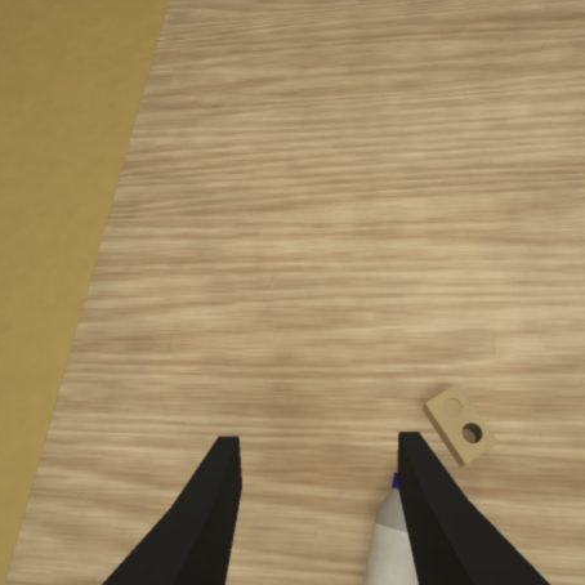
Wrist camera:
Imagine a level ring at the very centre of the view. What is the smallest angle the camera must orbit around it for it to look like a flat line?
64°
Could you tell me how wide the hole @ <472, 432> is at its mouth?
1.7 cm
